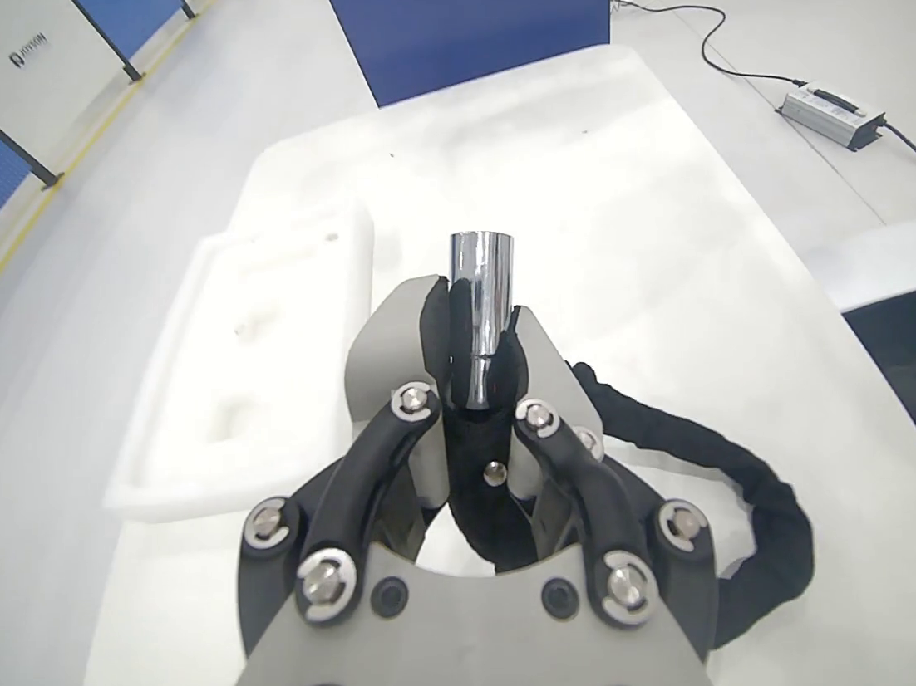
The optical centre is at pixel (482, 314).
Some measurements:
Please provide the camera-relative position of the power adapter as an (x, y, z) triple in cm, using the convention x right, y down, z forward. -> (106.5, -56.3, 107.4)
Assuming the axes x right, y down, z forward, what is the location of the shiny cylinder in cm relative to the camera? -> (0.0, -0.7, 11.5)
